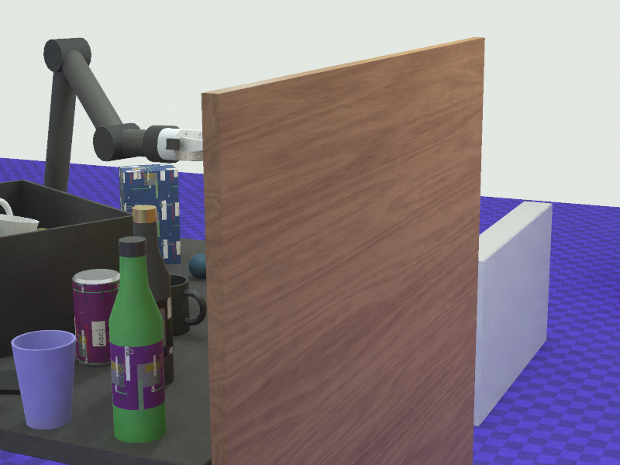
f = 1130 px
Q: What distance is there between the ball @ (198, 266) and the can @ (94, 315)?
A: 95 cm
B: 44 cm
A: B
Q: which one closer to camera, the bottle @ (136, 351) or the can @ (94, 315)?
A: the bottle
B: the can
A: A
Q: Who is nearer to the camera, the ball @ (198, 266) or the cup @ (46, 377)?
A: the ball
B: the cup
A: B
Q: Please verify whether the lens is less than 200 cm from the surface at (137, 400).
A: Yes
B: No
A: A
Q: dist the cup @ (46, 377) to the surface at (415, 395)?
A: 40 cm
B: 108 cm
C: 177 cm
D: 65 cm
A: D
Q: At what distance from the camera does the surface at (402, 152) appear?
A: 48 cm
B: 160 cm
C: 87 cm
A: B
